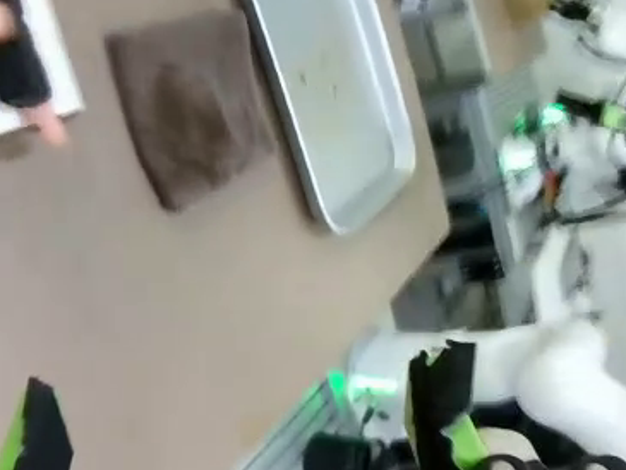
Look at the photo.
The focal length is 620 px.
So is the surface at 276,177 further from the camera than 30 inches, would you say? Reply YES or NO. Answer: NO.
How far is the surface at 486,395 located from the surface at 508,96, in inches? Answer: 65.7 inches.
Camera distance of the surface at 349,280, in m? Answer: 0.771 metres.
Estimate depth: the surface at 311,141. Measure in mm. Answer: 730 millimetres.
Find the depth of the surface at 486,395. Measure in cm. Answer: 91.4 centimetres.
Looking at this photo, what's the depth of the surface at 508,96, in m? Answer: 2.304 metres.
